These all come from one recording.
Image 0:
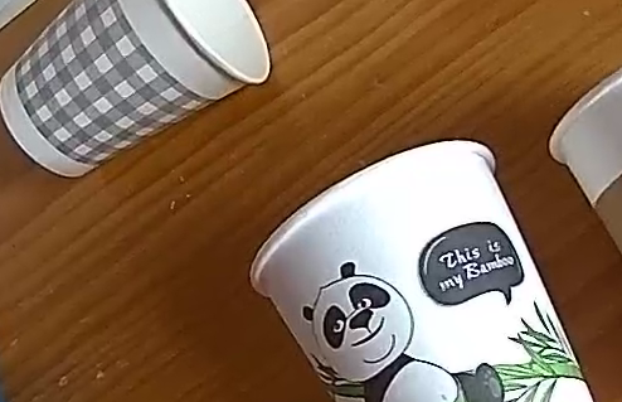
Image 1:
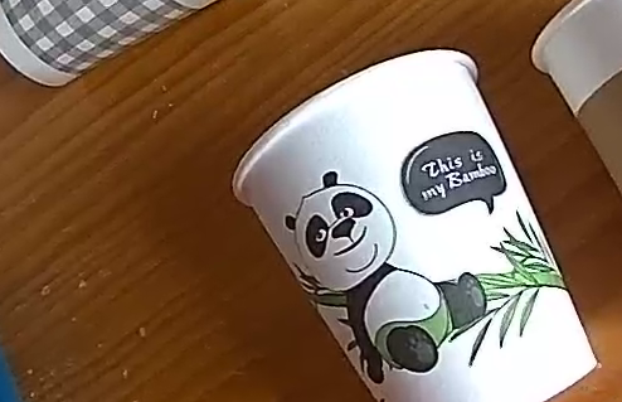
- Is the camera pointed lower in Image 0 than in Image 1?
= no
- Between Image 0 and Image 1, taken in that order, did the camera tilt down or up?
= down
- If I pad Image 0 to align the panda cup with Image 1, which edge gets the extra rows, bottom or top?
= bottom
